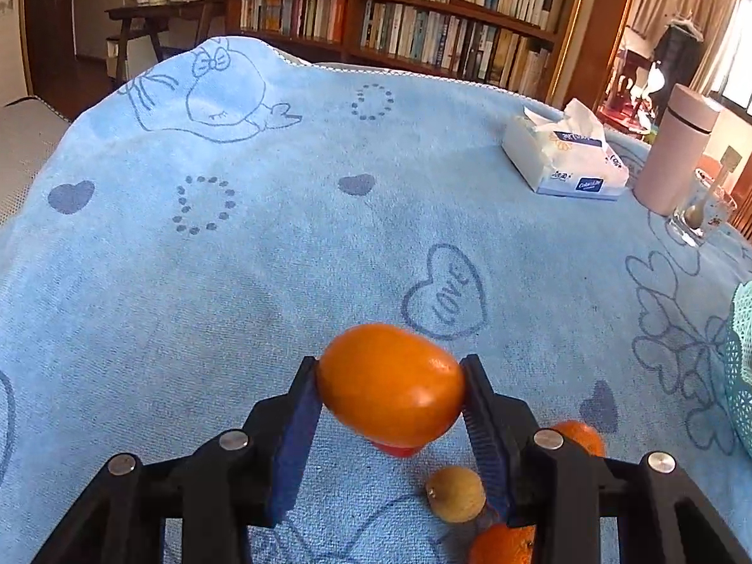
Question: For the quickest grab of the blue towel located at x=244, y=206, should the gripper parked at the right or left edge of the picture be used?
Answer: left

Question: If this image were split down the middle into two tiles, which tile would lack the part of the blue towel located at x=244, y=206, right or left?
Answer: right

